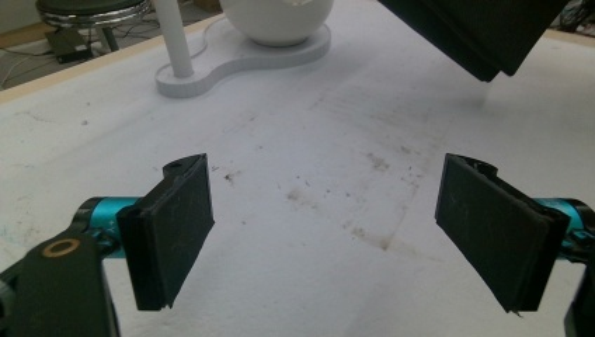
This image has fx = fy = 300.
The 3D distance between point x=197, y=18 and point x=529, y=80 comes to 238 cm.
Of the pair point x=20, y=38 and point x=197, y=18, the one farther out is point x=197, y=18.
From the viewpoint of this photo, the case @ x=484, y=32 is 25 cm away.
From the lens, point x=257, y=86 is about 33 cm away.
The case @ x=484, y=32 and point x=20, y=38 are 249 cm apart.
